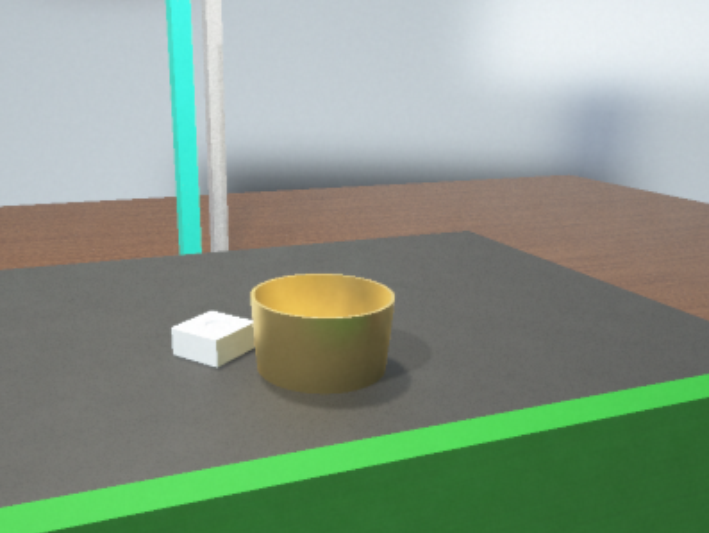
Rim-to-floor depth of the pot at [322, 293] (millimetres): 76 millimetres
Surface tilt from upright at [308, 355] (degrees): 4°
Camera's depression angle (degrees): 16°
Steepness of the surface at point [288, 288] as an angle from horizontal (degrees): 87°
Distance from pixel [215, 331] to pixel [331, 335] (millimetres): 161 millimetres
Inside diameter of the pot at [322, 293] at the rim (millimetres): 148 millimetres
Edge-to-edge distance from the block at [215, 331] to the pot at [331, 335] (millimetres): 19 millimetres
